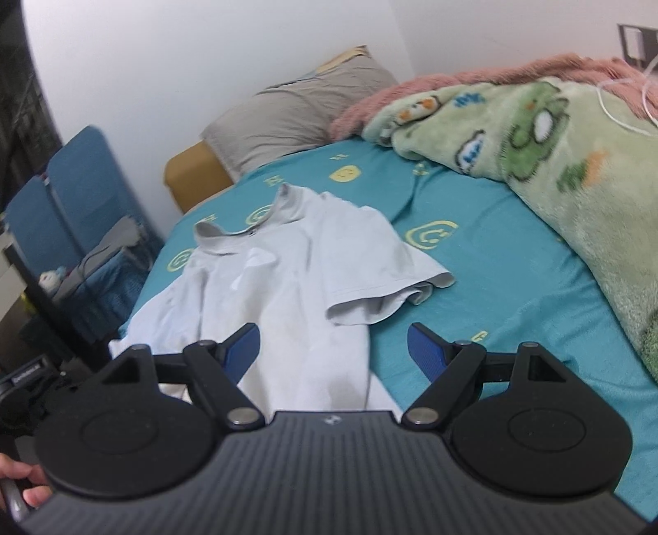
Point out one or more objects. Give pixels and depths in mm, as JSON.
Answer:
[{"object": "white t-shirt", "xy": [296, 264], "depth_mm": 393}, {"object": "bed", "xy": [513, 288], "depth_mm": 268}]

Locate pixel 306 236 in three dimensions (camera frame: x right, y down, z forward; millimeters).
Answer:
(-41, -26, 454)

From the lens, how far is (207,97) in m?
0.987

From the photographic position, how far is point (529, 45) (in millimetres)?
509

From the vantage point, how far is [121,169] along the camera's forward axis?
103.0 cm

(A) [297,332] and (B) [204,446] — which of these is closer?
(B) [204,446]

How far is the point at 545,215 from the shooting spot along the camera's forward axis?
301 millimetres

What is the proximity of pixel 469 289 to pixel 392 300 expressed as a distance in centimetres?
8.8

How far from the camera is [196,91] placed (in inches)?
38.07

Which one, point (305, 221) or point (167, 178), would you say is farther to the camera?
point (167, 178)

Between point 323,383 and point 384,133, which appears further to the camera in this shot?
point 384,133

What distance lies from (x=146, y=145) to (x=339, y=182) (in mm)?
899

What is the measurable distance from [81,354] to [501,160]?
1.083 meters

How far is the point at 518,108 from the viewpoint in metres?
0.369

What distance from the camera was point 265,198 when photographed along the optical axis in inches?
27.78

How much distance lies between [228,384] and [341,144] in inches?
34.58

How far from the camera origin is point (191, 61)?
2.965 feet

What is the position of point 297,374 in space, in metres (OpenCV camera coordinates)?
(-0.031, 0.102, 0.243)
